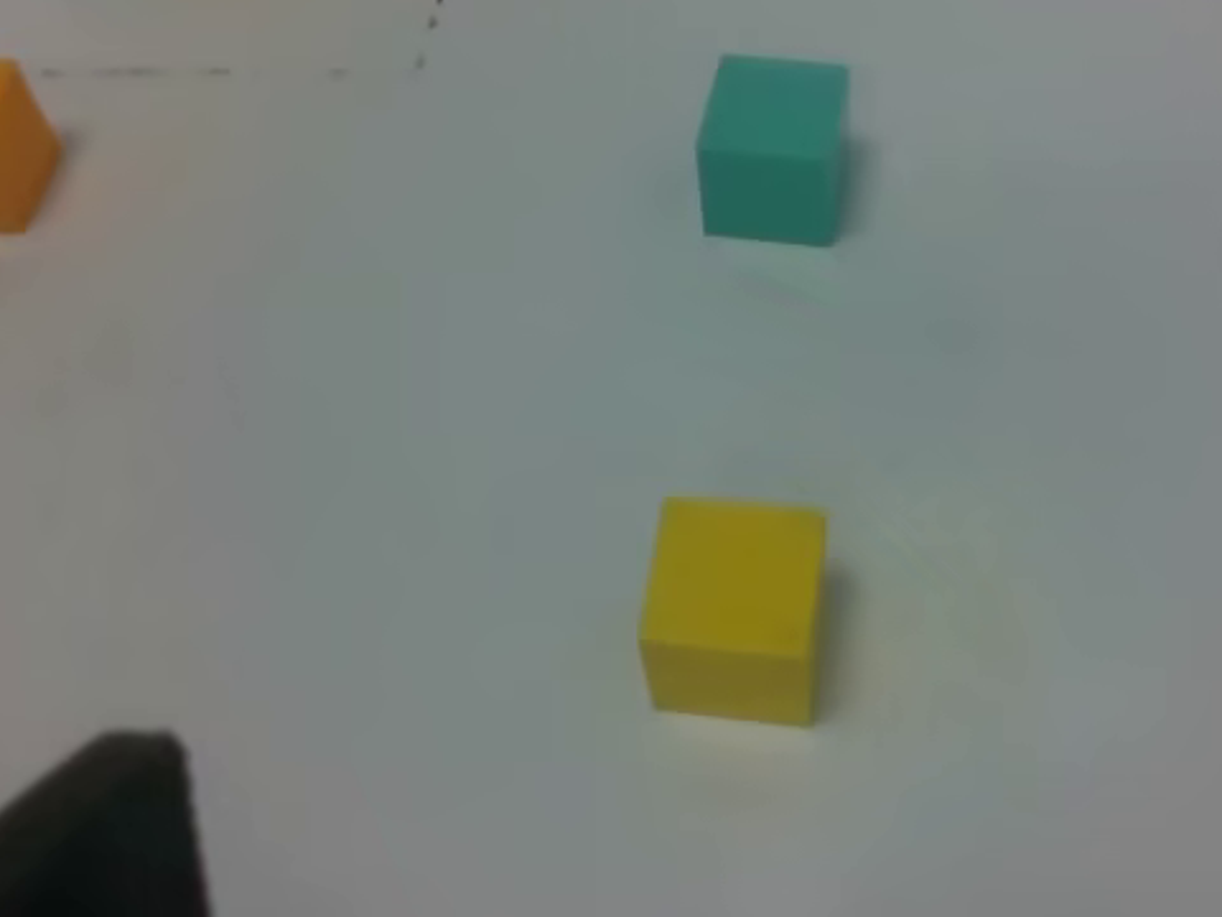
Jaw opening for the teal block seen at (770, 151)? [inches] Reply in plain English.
Around 1.6 inches across.
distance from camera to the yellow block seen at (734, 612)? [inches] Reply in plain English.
Depth: 12.6 inches.
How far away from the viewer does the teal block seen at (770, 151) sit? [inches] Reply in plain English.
Approximately 16.0 inches.
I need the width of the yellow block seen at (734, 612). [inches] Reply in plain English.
The yellow block seen at (734, 612): about 1.5 inches.
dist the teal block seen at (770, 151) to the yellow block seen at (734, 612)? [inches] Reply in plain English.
5.5 inches
